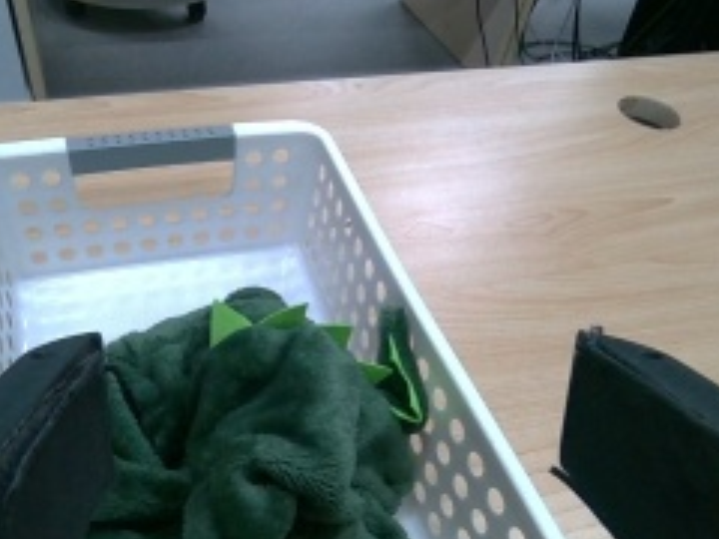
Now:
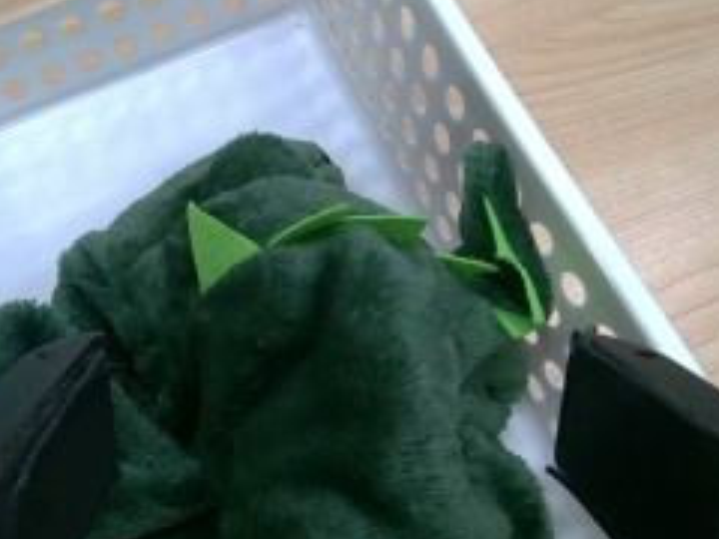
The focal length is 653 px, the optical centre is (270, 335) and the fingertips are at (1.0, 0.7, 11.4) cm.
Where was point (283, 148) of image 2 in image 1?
[272, 292]
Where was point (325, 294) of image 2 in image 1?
[286, 350]
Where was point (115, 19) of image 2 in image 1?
[175, 222]
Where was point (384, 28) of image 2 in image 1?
[345, 251]
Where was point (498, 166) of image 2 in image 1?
[398, 316]
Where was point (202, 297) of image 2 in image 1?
[211, 348]
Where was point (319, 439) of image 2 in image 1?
[270, 411]
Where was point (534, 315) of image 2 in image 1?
[417, 416]
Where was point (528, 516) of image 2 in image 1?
out of view
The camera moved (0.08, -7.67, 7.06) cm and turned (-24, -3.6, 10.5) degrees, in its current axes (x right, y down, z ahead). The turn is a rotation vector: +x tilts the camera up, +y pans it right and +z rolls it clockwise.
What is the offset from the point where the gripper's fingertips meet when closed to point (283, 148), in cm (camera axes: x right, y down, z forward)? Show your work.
In image 1: (272, 292)
Lens distortion: small
Without the rotation = (272, 292) rotated by (24, 3.6, -10.5) degrees = (280, -11)
Disparity in y = -11 − 148 = -159 px
Pixels from centre = -11 − 335 = -346 px
Depth = (focal length × move down − pixels from centre × move ahead) ÷ disparity = (653 × (-7.67) − (-346) × 7.06) ÷ (-159) = (-5008.51 − (-2442.76)) ÷ (-159) = -2565.75 ÷ (-159) = 16.1 cm
Right of the camera = (x − centre x) × depth ÷ focal length = (283 − 270) × 16.1 ÷ 653 = 0.3 cm
Down from the camera = (y − centre y) × depth ÷ focal length = (148 − 335) × 16.1 ÷ 653 = -4.6 cm
From the fingertips = (right, down, depth) − fingertips = (0.3, -4.6, 16.1) − (1.0, 0.7, 11.4) = (-0.7, -5.3, 4.7) cm
Would closing now pinch that exact spot? no
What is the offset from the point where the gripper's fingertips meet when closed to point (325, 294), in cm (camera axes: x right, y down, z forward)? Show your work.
In image 1: (286, 350)
Lens distortion: small
Without the rotation = (286, 350) rotated by (24, 3.6, -10.5) degrees = (306, 55)
Disparity in y = 55 − 294 = -239 px
Pixels from centre = 55 − 335 = -280 px
Depth = (focal length × move down − pixels from centre × move ahead) ÷ disparity = (653 × (-7.67) − (-280) × 7.06) ÷ (-239) = (-5008.51 − (-1976.8)) ÷ (-239) = -3031.71 ÷ (-239) = 12.7 cm
Right of the camera = (x − centre x) × depth ÷ focal length = (325 − 270) × 12.7 ÷ 653 = 1.1 cm
Down from the camera = (y − centre y) × depth ÷ focal length = (294 − 335) × 12.7 ÷ 653 = -0.8 cm
From the fingertips = (right, down, depth) − fingertips = (1.1, -0.8, 12.7) − (1.0, 0.7, 11.4) = (0.1, -1.5, 1.3) cm
Would closing now pinch that exact spot? no
